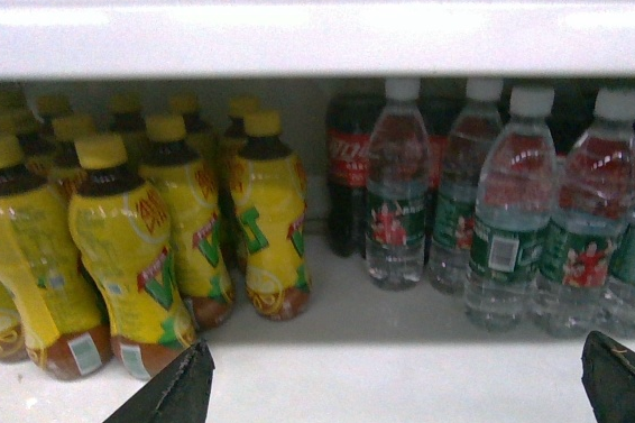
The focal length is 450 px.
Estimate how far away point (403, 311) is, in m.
0.474
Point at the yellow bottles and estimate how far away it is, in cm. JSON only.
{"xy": [129, 239], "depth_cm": 31.3}
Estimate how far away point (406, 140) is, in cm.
42.3
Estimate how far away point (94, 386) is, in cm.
38.1
